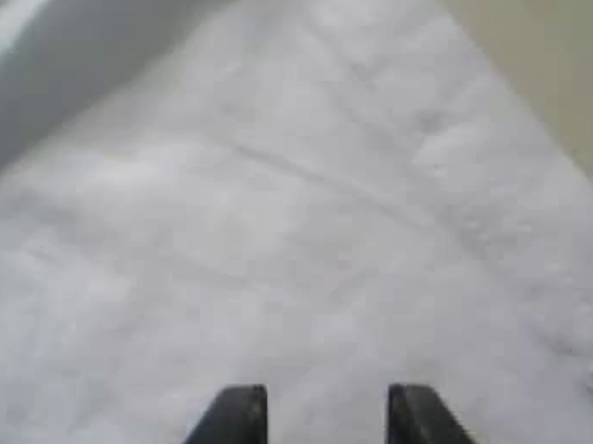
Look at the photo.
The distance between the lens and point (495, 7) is 15.7 cm.
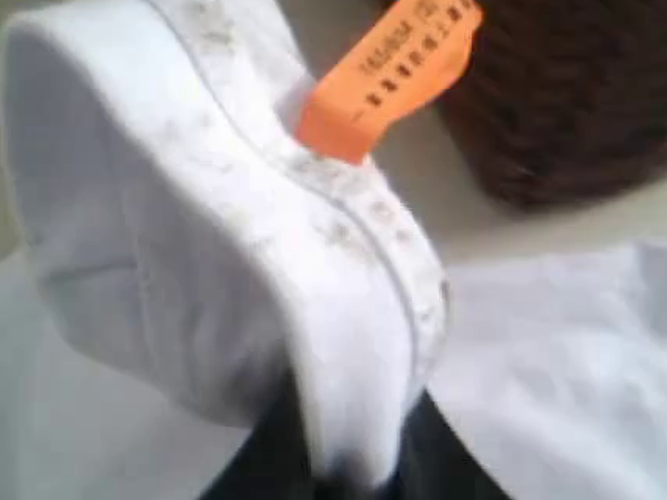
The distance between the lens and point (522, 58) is 31.1 cm.
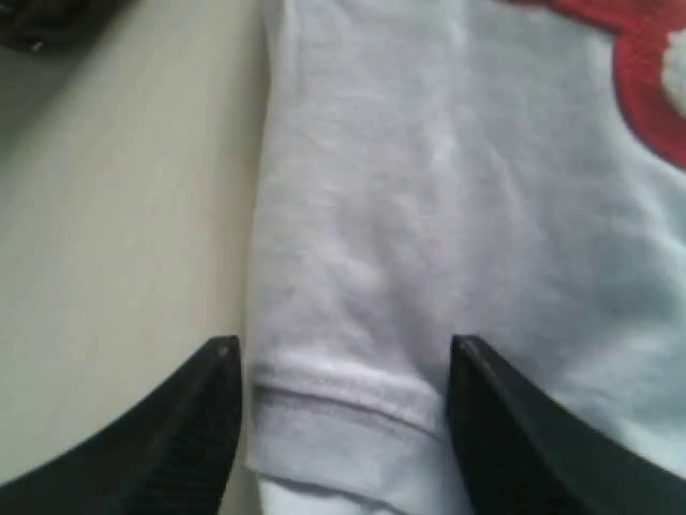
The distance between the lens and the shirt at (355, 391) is 11.6 cm.
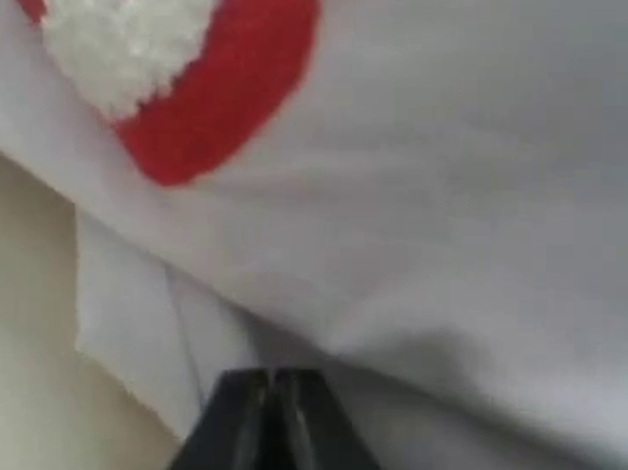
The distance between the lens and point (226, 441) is 9.4 cm.
